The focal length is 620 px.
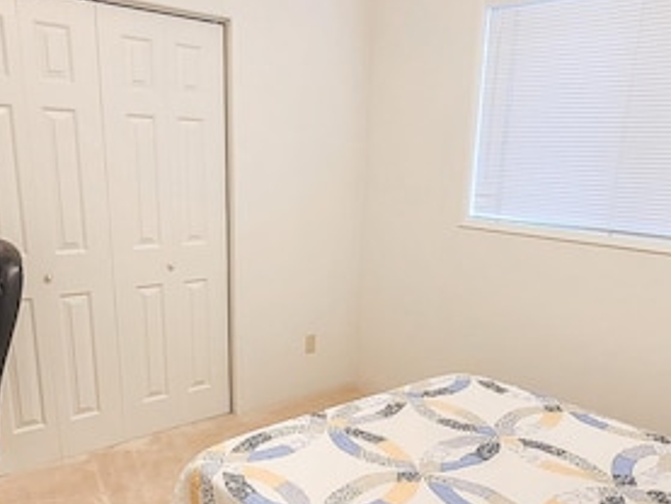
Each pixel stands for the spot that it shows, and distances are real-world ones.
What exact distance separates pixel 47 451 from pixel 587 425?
231cm

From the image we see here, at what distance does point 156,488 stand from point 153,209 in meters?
1.27

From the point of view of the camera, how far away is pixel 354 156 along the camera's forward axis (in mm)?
3724

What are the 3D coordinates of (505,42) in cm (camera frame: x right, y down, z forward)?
(82, -96, 309)

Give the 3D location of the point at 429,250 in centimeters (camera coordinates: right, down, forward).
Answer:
(53, 2, 344)

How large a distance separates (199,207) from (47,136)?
2.44 feet

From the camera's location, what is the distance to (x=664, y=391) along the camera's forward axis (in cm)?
249

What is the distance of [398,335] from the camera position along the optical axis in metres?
3.66

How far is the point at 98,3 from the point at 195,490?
2059mm

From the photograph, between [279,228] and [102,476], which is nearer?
[102,476]

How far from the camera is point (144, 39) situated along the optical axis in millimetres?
2921

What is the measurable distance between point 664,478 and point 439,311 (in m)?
1.82

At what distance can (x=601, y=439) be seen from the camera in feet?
6.16

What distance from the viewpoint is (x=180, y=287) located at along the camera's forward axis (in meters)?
3.17

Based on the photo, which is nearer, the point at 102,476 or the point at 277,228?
the point at 102,476

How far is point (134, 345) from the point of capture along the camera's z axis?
303 cm

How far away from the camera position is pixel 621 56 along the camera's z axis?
2687mm

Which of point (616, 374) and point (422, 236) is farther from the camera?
point (422, 236)

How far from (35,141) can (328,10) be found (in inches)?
64.8

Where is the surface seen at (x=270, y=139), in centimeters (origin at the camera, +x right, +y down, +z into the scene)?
(-32, -55, 335)

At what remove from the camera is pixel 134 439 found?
306cm
